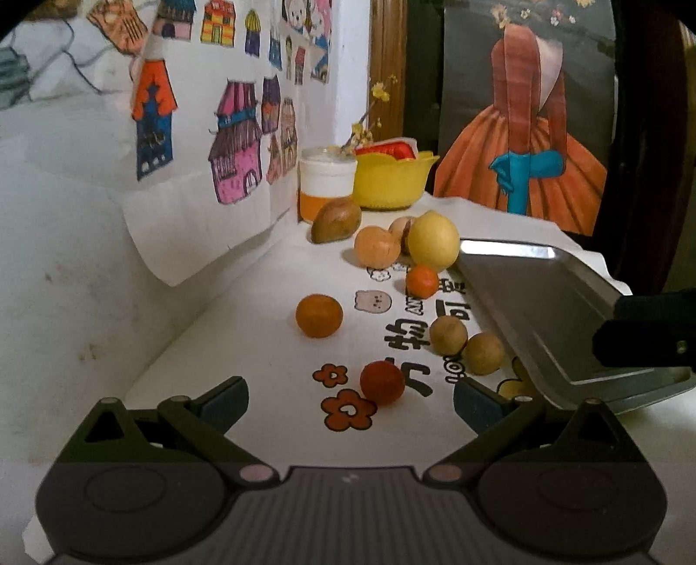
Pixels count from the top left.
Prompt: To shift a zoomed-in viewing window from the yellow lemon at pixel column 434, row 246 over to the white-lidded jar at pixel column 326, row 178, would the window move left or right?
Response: Left.

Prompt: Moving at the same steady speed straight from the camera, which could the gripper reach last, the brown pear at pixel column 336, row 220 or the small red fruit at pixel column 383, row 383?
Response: The brown pear.

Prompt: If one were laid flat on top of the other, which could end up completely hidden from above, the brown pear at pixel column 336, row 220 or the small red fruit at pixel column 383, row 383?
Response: The small red fruit.

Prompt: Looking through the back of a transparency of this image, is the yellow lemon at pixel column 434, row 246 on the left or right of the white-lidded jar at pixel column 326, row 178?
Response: Left.

